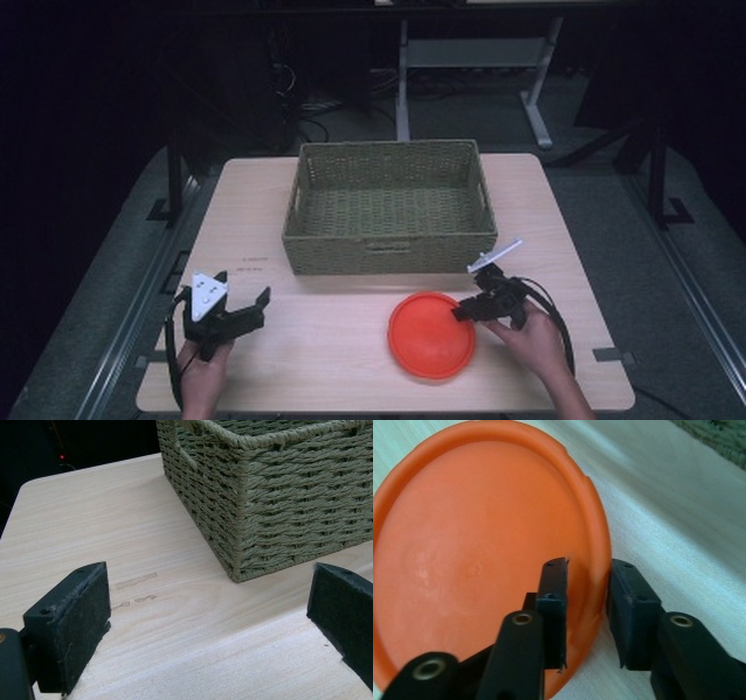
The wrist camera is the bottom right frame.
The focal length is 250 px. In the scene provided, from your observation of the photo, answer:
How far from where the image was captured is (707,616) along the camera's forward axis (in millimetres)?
109

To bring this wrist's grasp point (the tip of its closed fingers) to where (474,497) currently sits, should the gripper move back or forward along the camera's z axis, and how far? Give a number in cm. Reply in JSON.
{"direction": "forward", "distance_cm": 2.4}

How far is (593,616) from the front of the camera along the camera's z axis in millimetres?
90

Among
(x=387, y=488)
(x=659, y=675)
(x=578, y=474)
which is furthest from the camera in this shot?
(x=387, y=488)

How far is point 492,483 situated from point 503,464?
0.037 ft

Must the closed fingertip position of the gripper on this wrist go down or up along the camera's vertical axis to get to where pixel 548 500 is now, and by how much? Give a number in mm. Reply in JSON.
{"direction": "up", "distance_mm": 36}

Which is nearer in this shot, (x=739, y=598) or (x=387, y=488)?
(x=739, y=598)

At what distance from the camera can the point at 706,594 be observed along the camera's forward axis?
11.1 cm

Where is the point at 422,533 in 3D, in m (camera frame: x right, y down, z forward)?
(-0.078, -0.015, 0.144)

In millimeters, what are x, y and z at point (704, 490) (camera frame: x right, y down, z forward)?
(70, -34, 121)

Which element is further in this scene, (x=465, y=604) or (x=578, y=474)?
(x=465, y=604)

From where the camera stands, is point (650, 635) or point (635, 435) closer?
point (650, 635)

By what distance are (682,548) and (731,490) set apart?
0.036 meters

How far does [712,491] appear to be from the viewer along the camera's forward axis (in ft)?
0.394

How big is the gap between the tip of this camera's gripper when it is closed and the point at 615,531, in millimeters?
34

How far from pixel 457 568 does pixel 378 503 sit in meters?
0.072

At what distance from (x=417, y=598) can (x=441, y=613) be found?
0.74 inches

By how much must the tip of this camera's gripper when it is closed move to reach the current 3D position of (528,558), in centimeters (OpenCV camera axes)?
(-2.4, -0.9, 0.4)

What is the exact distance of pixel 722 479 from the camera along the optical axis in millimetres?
120

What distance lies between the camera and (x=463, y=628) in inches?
4.66

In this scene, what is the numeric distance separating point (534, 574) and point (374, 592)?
0.100 metres

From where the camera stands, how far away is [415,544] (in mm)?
144

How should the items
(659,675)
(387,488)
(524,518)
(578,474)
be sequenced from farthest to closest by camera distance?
(387,488)
(524,518)
(578,474)
(659,675)

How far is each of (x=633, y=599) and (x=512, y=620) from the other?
0.113ft

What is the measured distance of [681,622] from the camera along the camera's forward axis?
6.8 centimetres

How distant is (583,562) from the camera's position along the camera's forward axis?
0.325ft

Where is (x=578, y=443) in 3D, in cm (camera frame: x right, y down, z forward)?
(1.1, -6.8, 14.7)
